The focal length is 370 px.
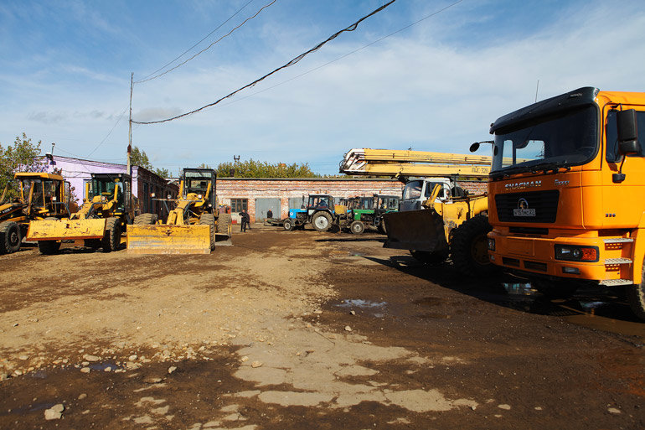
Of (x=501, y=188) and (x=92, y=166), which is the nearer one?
(x=501, y=188)

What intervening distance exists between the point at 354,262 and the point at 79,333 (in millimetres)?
6837

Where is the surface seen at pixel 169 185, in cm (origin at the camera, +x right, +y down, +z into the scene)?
(-1639, -314, 4012)

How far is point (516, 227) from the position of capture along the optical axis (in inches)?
221

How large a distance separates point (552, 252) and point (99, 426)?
5.12 metres

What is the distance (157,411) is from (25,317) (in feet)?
11.4

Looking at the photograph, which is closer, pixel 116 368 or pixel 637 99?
pixel 116 368

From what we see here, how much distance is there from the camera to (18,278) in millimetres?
7582

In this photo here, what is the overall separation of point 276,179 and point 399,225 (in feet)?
81.1

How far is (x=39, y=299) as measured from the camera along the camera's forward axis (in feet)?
19.1

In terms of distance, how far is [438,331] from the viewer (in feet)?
15.1

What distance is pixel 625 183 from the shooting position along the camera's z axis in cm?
457

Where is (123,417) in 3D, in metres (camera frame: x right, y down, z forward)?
(-1.41, 1.43, 2.65)

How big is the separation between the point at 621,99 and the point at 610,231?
1.68 m

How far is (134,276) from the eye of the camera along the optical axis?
775 cm

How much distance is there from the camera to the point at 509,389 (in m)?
3.10

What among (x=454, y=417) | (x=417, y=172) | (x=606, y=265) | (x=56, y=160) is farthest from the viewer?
(x=56, y=160)

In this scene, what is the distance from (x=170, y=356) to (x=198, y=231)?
27.0 ft

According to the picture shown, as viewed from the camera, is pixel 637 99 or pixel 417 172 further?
pixel 417 172

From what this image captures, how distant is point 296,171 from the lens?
58062 mm

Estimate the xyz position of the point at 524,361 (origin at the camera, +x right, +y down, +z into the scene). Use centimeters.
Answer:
(198, 143, 366)

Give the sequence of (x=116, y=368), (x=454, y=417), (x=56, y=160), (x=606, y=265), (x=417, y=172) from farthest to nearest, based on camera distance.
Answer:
(x=56, y=160), (x=417, y=172), (x=606, y=265), (x=116, y=368), (x=454, y=417)

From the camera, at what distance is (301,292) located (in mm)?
6586
